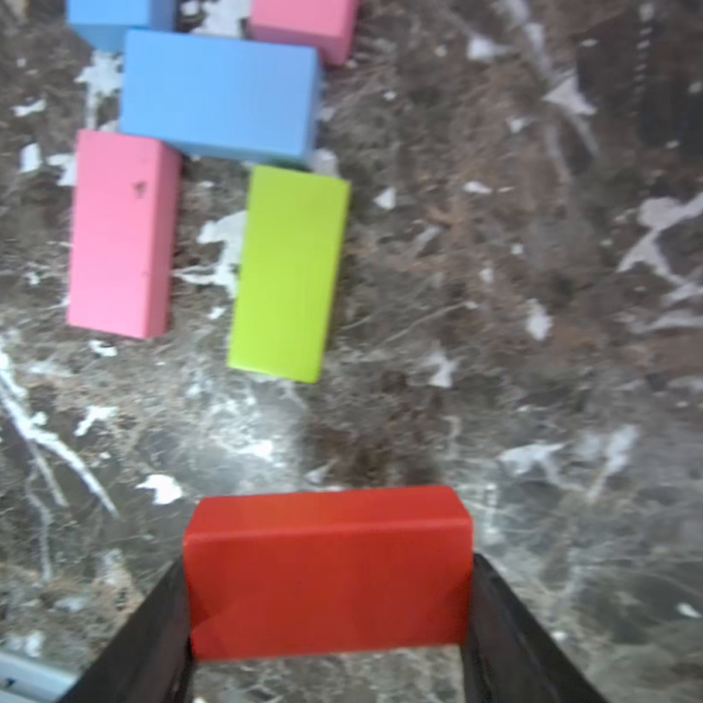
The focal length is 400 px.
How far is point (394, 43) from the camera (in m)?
0.126
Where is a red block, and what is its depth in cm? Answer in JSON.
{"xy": [315, 572], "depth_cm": 8.4}
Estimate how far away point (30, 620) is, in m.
0.173
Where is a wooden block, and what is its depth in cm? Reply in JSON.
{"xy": [100, 33], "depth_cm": 12.7}
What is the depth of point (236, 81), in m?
0.119
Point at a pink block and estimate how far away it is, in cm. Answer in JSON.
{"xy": [128, 184], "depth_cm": 12.7}
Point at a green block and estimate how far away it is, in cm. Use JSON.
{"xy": [295, 203], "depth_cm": 12.1}
